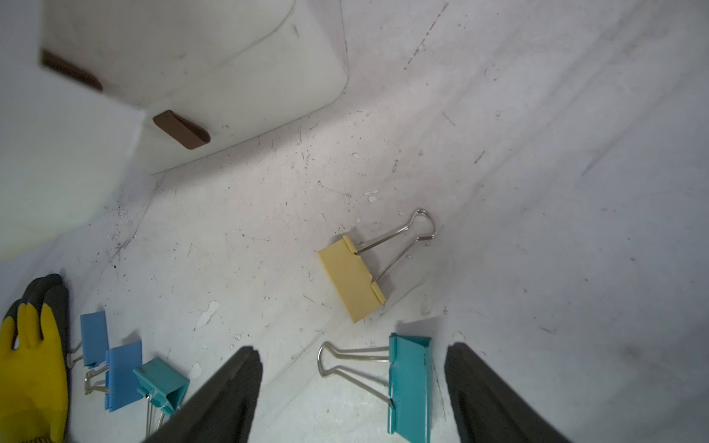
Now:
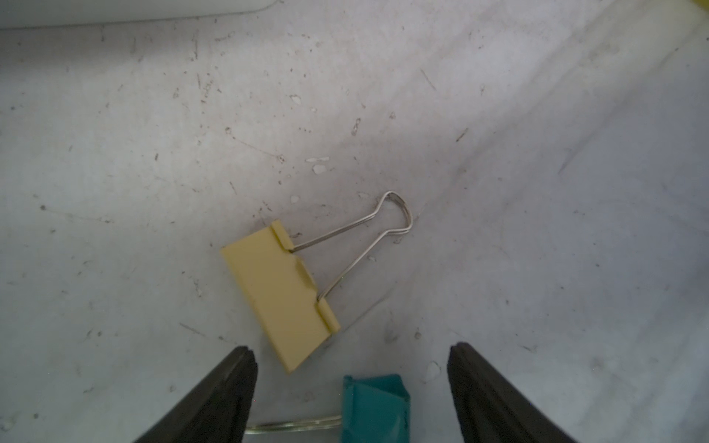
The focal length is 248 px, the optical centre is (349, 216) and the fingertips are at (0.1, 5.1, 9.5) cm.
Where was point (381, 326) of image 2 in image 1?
[418, 303]
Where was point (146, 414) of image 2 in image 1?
[290, 341]
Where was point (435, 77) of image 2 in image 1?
[454, 115]
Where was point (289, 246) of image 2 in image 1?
[354, 250]
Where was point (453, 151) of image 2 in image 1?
[472, 171]
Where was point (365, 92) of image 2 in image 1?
[400, 140]
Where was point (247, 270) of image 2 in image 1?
[331, 265]
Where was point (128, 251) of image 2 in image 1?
[277, 256]
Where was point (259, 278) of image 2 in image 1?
[337, 270]
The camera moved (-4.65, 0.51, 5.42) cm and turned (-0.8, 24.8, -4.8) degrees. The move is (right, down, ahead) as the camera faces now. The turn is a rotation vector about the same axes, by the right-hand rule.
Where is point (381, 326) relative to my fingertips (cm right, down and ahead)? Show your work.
Match in image 1: (418, 303)
Lens distortion: small
Without the rotation = (418, 303) rotated by (0.8, -24.8, 4.8) degrees = (301, 298)
Parallax in x = 301 - 381 = -80 px
Pixels from centre = 301 - 349 = -48 px
Depth = (focal length * move right - pixels from centre * move ahead) / parallax = (248 * (-4.65) - (-48) * 5.42) / (-80) = (-1153.2 - (-260.16)) / (-80) = -893.04 / (-80) = 11.2 cm
Right of the camera: about 1.4 cm
Down from the camera: about 4.6 cm
From the fingertips = (right, down, depth) - fingertips = (1.4, 4.6, 11.2) - (0.1, 5.1, 9.5) = (1.3, -0.5, 1.7) cm
Is that point where the fingertips would close? no
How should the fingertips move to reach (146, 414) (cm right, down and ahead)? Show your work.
Match in image 1: (290, 341)
Lens distortion: small
Without the rotation = (290, 341) rotated by (0.8, -24.8, 4.8) degrees = (141, 355)
Parallax in y = 355 - 414 = -59 px
Pixels from centre = 355 - 216 = 139 px
Depth = (focal length * move down - pixels from centre * move ahead) / parallax = (248 * 0.51 - 139 * 5.42) / (-59) = (126.48 - 753.38) / (-59) = -626.9 / (-59) = 10.6 cm
Right of the camera: about -8.7 cm
Down from the camera: about 7.9 cm
From the fingertips = (right, down, depth) - fingertips = (-8.7, 7.9, 10.6) - (0.1, 5.1, 9.5) = (-8.8, 2.8, 1.1) cm
Is that point where the fingertips would close? no
